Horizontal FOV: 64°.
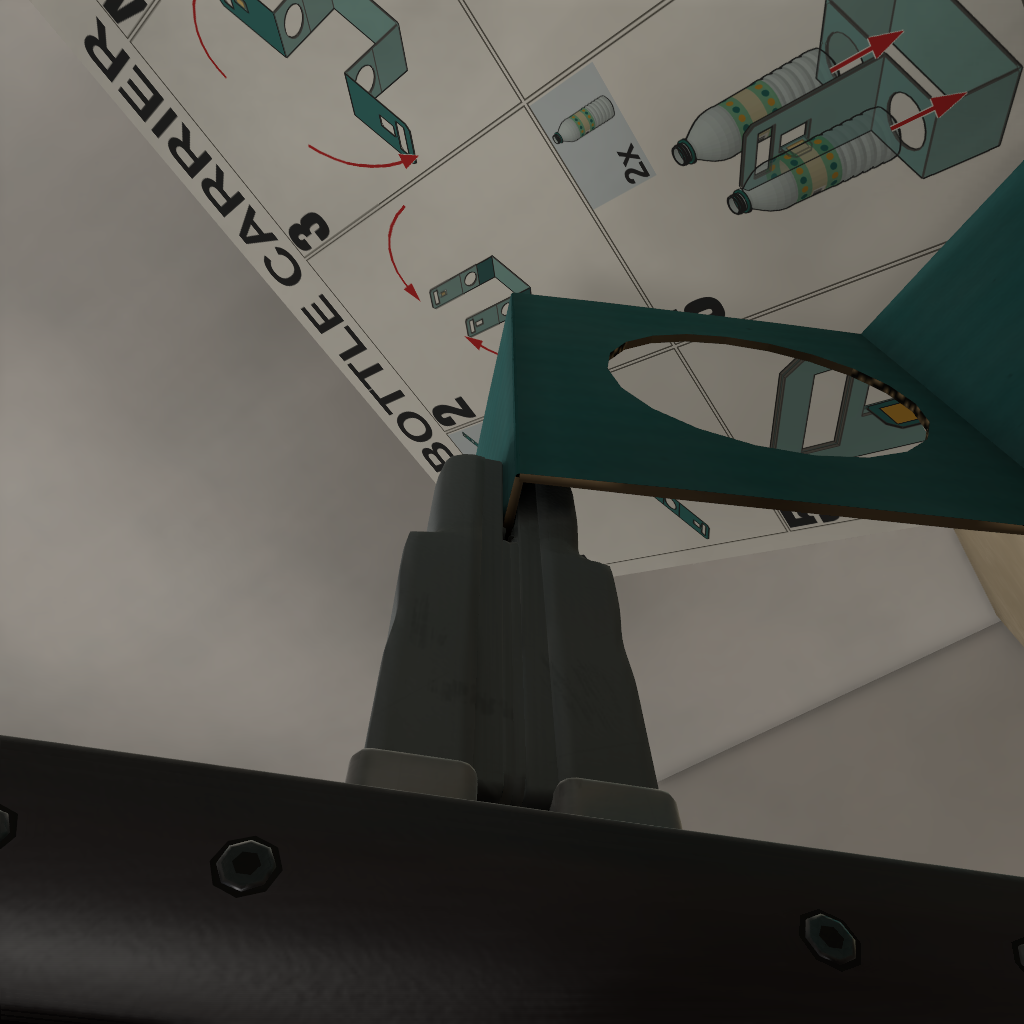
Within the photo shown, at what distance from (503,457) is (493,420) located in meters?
0.044

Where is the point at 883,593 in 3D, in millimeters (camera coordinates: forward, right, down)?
(842, 379, 83)

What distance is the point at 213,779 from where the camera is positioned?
6.3cm

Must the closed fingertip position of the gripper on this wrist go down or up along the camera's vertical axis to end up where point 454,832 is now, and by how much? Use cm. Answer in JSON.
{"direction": "down", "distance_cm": 2.2}

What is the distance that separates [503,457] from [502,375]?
4.6 centimetres

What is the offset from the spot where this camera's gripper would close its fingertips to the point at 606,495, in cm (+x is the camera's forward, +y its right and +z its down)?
(23.1, 4.7, -1.1)

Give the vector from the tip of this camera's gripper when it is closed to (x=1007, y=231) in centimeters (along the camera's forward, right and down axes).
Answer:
(3.8, 11.9, -6.8)

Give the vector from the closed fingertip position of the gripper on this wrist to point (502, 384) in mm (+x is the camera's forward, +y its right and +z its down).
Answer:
(30, 1, -31)

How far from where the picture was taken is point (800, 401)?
30.6 cm

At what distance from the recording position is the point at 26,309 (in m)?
0.688

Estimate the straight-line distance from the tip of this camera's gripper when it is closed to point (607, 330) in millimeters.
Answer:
67

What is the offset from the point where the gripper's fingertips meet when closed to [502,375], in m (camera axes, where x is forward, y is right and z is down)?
(0.035, 0.001, -0.034)

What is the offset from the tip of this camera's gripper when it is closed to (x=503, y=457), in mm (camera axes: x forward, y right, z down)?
(-5, 2, -13)

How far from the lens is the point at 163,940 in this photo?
5.2 cm

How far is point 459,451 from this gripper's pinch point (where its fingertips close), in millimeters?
256

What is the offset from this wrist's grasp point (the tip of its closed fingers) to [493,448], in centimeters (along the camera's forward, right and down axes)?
(2.2, -0.1, -1.6)

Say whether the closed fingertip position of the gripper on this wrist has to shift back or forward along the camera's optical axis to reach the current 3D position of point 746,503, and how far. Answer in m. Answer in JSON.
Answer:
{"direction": "back", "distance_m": 0.025}

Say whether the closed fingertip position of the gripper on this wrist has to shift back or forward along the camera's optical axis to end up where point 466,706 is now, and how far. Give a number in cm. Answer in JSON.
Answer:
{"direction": "back", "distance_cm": 6.5}

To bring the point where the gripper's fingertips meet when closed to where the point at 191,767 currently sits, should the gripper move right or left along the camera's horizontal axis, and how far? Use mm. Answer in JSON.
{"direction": "left", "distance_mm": 21}
